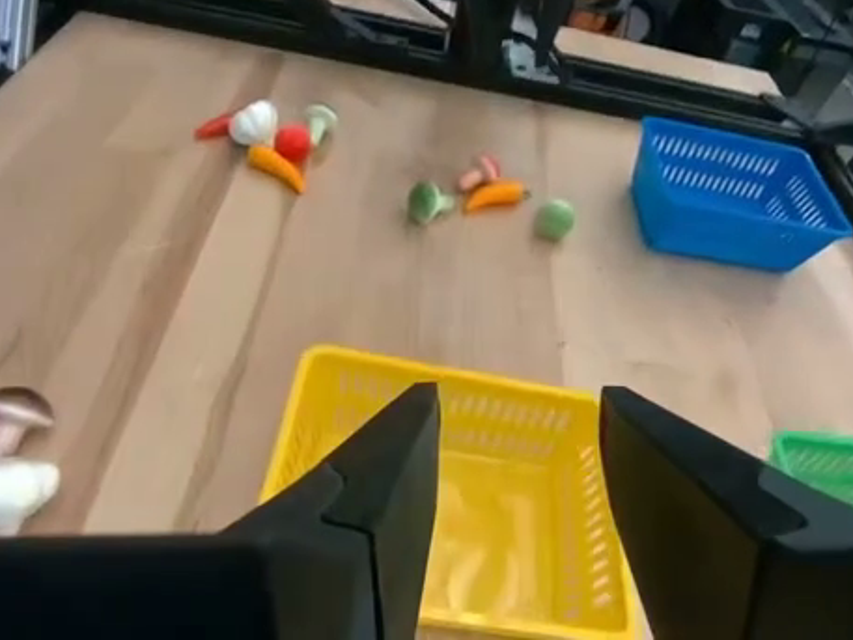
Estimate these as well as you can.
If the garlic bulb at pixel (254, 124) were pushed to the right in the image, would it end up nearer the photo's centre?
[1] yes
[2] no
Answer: [1]
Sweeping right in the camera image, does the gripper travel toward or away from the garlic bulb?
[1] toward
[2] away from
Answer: [2]
